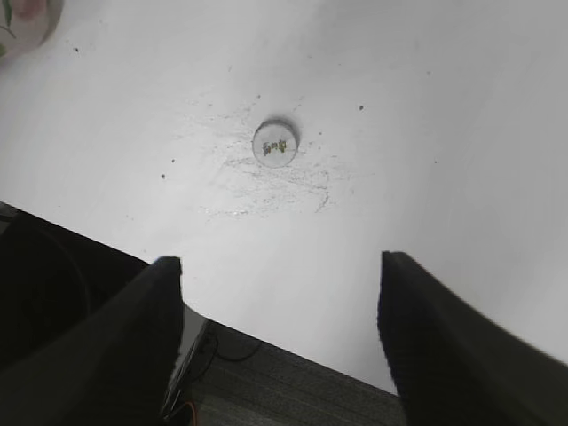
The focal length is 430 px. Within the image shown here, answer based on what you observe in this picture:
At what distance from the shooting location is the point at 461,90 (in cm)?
27.2

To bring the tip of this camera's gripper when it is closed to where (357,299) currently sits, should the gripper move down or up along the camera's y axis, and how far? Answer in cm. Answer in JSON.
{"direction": "down", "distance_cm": 5.1}

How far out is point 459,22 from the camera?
0.852 ft

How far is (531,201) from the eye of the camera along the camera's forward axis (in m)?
0.294

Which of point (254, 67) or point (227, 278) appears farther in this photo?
point (227, 278)

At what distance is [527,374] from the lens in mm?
66

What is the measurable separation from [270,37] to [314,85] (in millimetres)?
39

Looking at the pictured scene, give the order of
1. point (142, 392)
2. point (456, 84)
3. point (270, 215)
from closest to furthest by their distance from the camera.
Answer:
point (142, 392), point (456, 84), point (270, 215)

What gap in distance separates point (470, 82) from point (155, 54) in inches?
7.70

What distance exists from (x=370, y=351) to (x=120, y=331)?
11.42 inches

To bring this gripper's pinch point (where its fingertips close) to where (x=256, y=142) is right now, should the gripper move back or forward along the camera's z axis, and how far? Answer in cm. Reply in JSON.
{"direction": "forward", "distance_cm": 15.5}

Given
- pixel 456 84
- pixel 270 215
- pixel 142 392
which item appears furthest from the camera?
pixel 270 215

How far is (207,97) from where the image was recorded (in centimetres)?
27.9

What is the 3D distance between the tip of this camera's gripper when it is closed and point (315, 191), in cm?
18.0

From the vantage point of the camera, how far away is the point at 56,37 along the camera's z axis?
0.270 meters

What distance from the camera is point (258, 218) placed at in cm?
30.5

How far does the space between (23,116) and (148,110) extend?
82 mm

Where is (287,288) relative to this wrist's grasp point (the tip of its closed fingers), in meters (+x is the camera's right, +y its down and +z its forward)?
(0.002, 0.043, 0.201)

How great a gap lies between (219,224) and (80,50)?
0.141 m

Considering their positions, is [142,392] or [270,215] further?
[270,215]

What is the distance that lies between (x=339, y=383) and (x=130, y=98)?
106.6 cm

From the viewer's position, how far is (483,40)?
0.262m

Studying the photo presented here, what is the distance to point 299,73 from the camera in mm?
273

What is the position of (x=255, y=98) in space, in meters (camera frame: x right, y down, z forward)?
(-0.020, -0.062, 0.278)

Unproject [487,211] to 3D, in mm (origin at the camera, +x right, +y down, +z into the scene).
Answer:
(137, 10, 297)

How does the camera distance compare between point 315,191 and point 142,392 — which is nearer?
point 142,392

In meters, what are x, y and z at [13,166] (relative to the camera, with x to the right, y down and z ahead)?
(-0.184, -0.020, 0.297)
